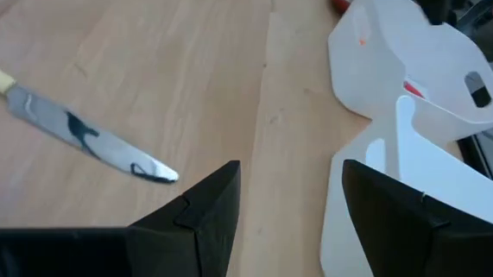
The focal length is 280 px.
Input: what's the forward distance to the cream-handled knife @ <34, 109> from the fingertips along the gripper's pointing direction
(Unit: mm) Tell me briefly.
Output: It's 61 mm.
Input: For alignment with the white bin @ <388, 61>, what lateral step should the arm take? (Unit: mm) Tell me briefly.
Output: I'd say 99 mm to the right.
Input: Need the left-right offset of the cream-handled knife @ <34, 109> wrt the fingertips. (Unit: mm) Tell me briefly.
Output: 146 mm to the left, approximately.
Input: In the gripper's own coordinates, how far up or down is the white bin @ <388, 61> from its approach axis? (Unit: mm) Tell me briefly.
Output: Target offset 21 mm up.
